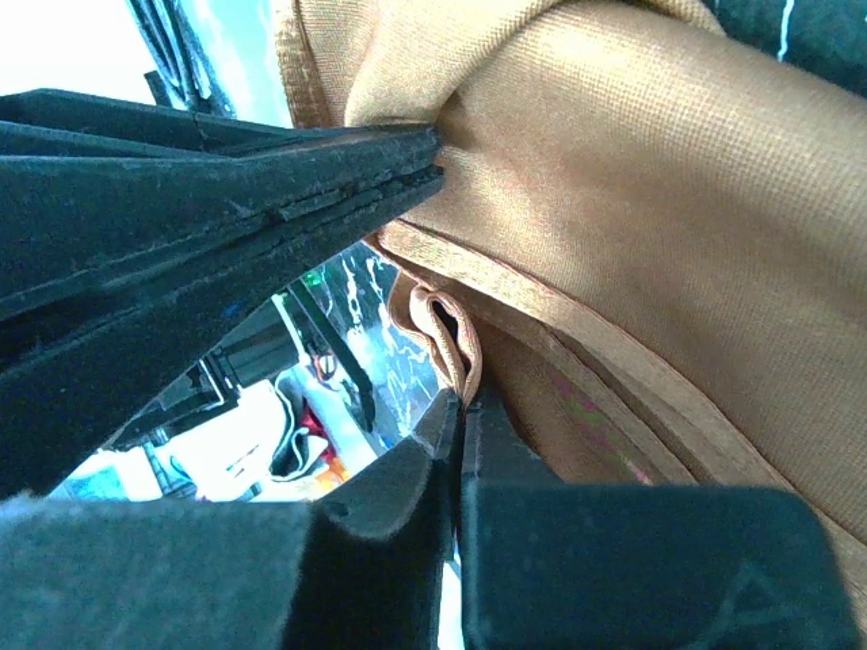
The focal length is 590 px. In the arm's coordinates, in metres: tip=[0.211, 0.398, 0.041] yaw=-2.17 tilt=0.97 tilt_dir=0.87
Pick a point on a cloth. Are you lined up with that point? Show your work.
Cloth: at (771, 257)
Going straight down, the gripper lands at: (507, 377)
Error right in the image ~ 0.052 m
Error up in the image ~ 0.072 m
Image right, in the arm's axes = (cos(yaw), sin(yaw)) = (cos(-2.17), sin(-2.17)) = (-0.564, -0.826)
Image up, in the arm's axes = (-sin(yaw), cos(yaw)) = (0.826, -0.564)
Move = error right * image right + error up * image up = 0.052 * (-0.564, -0.826) + 0.072 * (0.826, -0.564) = (0.030, -0.084) m
Target = tip + move = (0.211, 0.398) + (0.030, -0.084) = (0.241, 0.314) m
Distance to move = sqrt(0.030**2 + (-0.084)**2) = 0.089 m
Lined up (within 0.02 m)? 0.089 >= 0.02, so no
